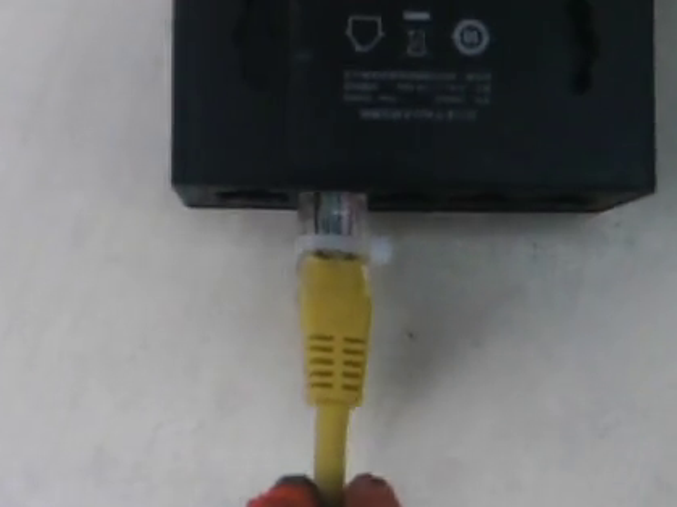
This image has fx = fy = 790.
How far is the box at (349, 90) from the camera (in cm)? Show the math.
Physical size ≈ 7.7 cm
Endpoints: (172, 90), (653, 90)
Apparent size = 653 - 172 = 481 px
Distance from the camera = focal length * physical size / apparent size = 790 * 7.7 / 481 = 12.6 cm
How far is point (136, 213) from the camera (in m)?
0.15
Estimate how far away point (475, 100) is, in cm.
12.7
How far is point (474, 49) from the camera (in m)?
0.13
